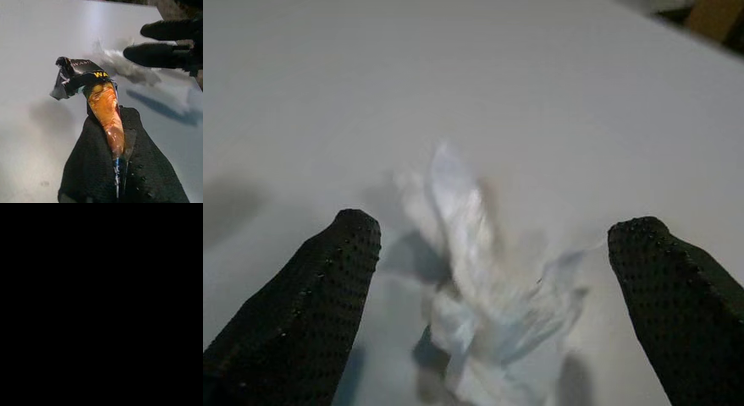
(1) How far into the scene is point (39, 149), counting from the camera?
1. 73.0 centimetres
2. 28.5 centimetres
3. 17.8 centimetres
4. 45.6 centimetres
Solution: 3.
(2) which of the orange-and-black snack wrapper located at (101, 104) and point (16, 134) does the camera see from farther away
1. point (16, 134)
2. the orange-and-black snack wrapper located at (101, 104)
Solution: 1.
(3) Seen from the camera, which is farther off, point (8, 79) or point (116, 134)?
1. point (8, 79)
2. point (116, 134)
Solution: 1.
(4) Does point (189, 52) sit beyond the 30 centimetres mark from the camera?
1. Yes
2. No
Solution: 2.
